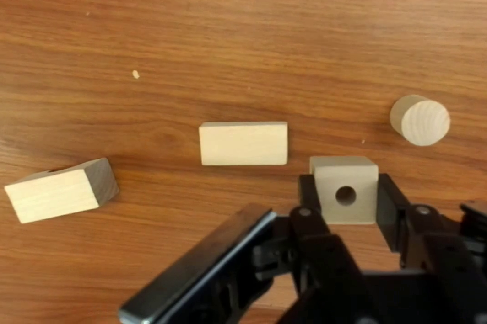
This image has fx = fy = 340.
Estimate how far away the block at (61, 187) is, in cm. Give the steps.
Physical size ~ 3.1 cm
Endpoints: (57, 171), (67, 213)
Size in pixels = sqrt((67 - 57)**2 + (213 - 171)**2) = 43 px
Distance from the camera = focal length * physical size / size in pixels = 340 * 3.1 / 43 = 24.5 cm
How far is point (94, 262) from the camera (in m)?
0.285
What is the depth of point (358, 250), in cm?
27.1
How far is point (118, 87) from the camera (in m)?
0.242
